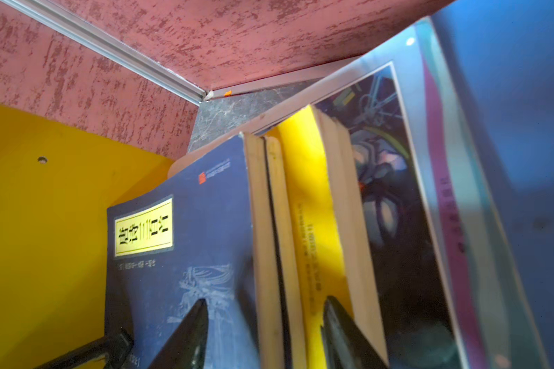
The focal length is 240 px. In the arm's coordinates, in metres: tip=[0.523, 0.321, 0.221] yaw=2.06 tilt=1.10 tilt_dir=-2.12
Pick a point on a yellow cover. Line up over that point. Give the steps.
Yellow cover: at (320, 268)
Spot straight below the gripper: (258, 314)
Error right in the image ≈ 0.020 m
Error up in the image ≈ 0.016 m
Image right, in the arm's axes = (cos(yaw), sin(yaw)) = (cos(2.06), sin(2.06)) = (-0.470, 0.883)
Image up, in the arm's axes = (-sin(yaw), cos(yaw)) = (-0.883, -0.470)
Move = error right * image right + error up * image up = 0.020 * (-0.470, 0.883) + 0.016 * (-0.883, -0.470) = (-0.024, 0.010) m
New position = tip + move = (0.523, 0.321) + (-0.024, 0.010) = (0.499, 0.331) m
Distance to move = sqrt((-0.024)^2 + 0.010^2) = 0.026 m
Lined up before moving (within 0.02 m)? 0.026 >= 0.02, so no
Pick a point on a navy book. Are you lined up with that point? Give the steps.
Navy book: at (180, 231)
Spot straight below the gripper: (258, 314)
Error right in the image ≈ -0.057 m
Error up in the image ≈ 0.038 m
Image right, in the arm's axes = (cos(yaw), sin(yaw)) = (cos(2.06), sin(2.06)) = (-0.470, 0.883)
Image up, in the arm's axes = (-sin(yaw), cos(yaw)) = (-0.883, -0.470)
Move = error right * image right + error up * image up = -0.057 * (-0.470, 0.883) + 0.038 * (-0.883, -0.470) = (-0.007, -0.068) m
New position = tip + move = (0.523, 0.321) + (-0.007, -0.068) = (0.516, 0.253) m
Distance to move = sqrt((-0.007)^2 + (-0.068)^2) = 0.068 m
Lined up (within 0.02 m)? 0.068 >= 0.02, so no
